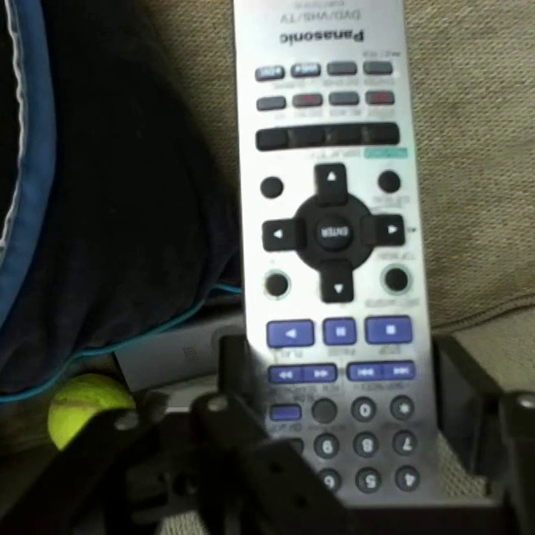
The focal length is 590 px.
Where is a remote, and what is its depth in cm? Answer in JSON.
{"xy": [335, 272], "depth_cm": 16.8}
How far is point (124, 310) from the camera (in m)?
0.30
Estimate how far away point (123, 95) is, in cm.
27.9
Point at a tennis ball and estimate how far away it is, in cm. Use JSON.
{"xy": [91, 393], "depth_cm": 41.9}
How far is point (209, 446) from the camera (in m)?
0.11
